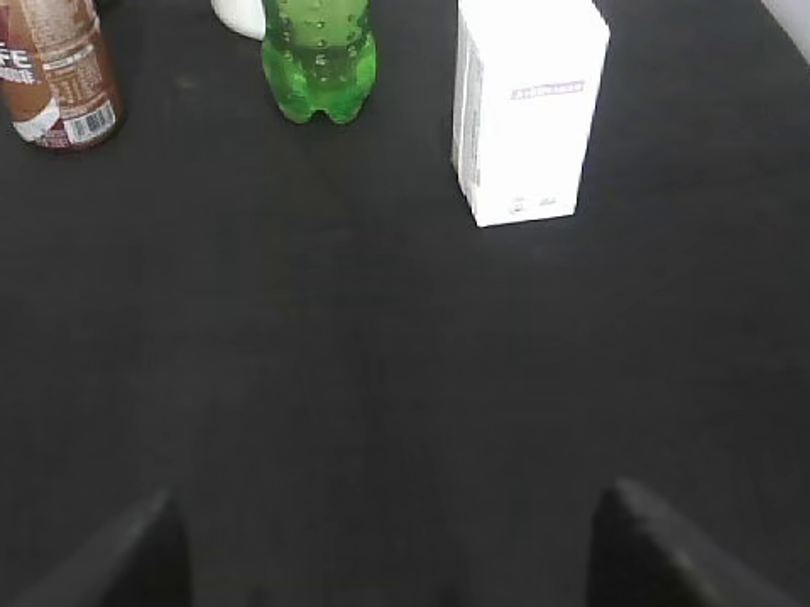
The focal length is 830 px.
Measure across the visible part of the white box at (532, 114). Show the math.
True span ≈ 6.2 cm
Edge pixels: (452, 114), (594, 114)
Span in the image = 594 - 452 = 142 px
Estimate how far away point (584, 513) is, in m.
0.286
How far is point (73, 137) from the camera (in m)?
0.398
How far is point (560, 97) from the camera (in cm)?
32.3
